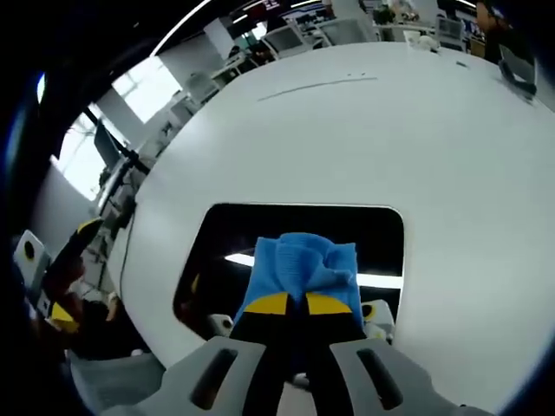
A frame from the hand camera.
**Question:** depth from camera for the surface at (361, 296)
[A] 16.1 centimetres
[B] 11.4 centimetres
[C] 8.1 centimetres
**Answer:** B

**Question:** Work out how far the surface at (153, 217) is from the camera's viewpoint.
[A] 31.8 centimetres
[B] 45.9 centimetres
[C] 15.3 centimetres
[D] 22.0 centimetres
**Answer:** A

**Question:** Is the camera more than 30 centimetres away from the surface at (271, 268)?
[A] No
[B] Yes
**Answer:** A

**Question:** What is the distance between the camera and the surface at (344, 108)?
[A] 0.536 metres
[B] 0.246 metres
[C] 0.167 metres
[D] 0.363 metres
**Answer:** B

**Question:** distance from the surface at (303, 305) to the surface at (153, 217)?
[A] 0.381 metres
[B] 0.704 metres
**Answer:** A

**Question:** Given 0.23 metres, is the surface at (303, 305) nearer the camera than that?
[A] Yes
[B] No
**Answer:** A

